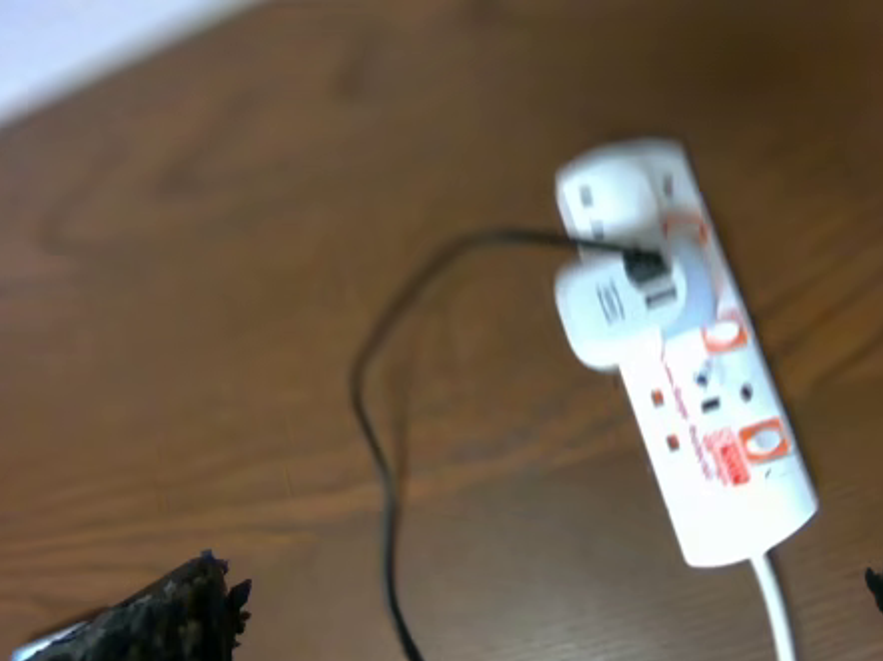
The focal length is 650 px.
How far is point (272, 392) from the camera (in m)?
0.387
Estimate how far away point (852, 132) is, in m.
0.326
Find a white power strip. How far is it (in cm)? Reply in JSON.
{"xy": [656, 322], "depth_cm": 28.3}
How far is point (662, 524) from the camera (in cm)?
32.7
